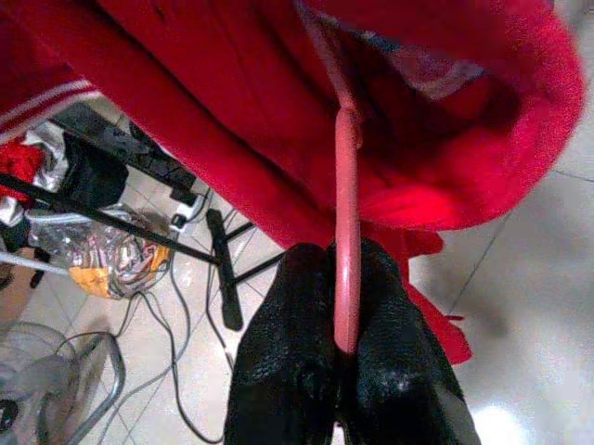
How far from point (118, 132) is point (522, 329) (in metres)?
1.097

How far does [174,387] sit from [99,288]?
38.8 cm

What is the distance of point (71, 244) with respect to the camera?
3.713 ft

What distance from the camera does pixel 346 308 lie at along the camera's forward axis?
0.205ft

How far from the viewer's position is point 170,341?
1059 millimetres

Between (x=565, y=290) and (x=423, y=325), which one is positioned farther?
(x=565, y=290)

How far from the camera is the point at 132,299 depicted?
3.941 feet

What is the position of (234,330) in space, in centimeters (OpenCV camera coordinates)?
(-15.9, 28.7, 95.7)

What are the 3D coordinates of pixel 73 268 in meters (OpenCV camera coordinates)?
(-0.684, 0.152, 1.141)

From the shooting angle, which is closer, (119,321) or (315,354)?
(315,354)

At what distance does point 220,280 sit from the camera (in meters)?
1.006

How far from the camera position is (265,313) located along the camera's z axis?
0.220ft

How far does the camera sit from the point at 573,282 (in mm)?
636

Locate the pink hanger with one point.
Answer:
(347, 240)

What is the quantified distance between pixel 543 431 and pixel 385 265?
72.3cm

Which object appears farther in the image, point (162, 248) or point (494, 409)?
point (162, 248)

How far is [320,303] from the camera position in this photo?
0.067m

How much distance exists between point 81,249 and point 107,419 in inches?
20.23
